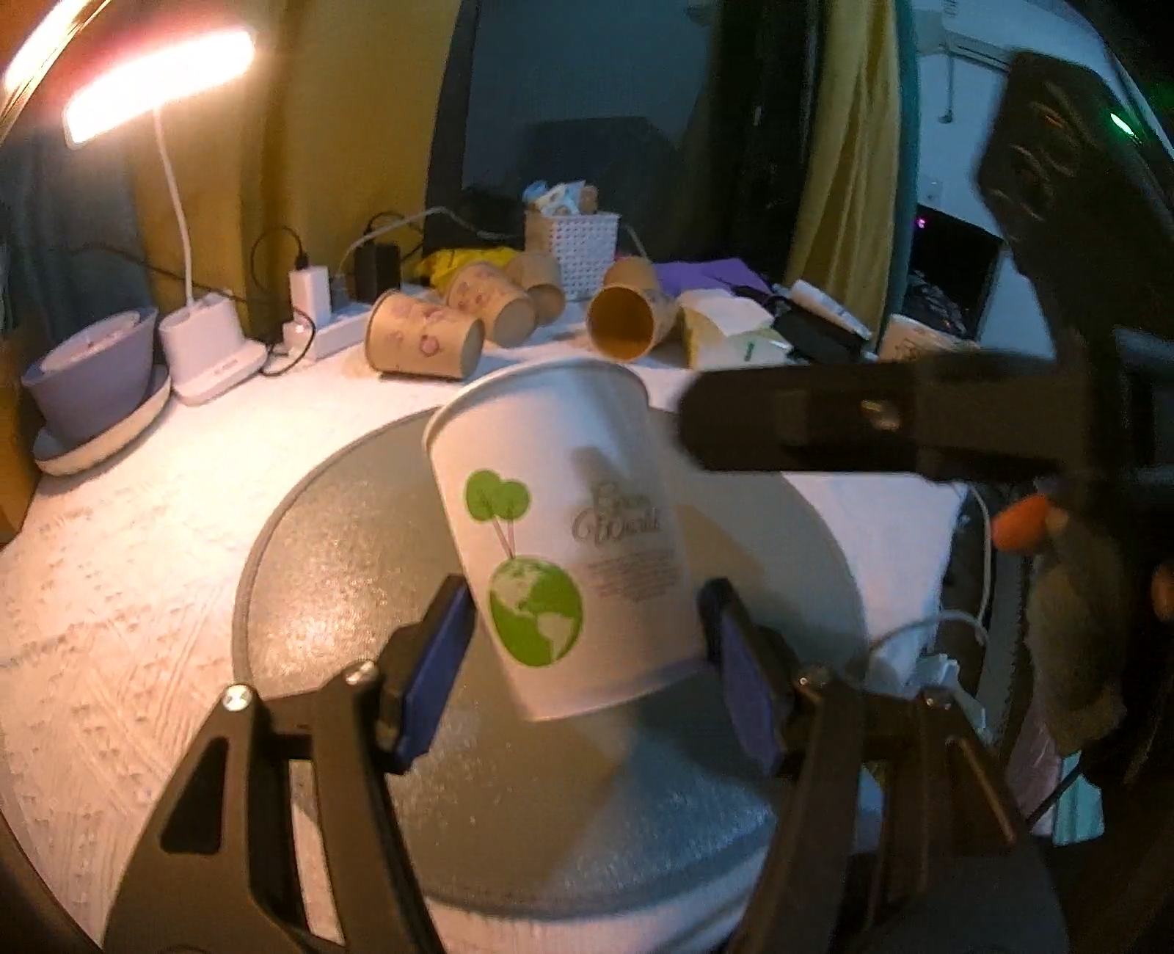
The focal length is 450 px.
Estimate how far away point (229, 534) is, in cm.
18.7
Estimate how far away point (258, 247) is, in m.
0.33
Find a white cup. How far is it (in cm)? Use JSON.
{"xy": [560, 511], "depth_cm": 10.2}
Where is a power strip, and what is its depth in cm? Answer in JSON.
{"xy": [348, 323], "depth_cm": 38.7}
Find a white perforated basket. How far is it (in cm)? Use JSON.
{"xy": [580, 243], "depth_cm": 50.7}
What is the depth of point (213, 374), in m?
0.31
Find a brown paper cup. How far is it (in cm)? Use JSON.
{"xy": [413, 336], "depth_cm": 31.4}
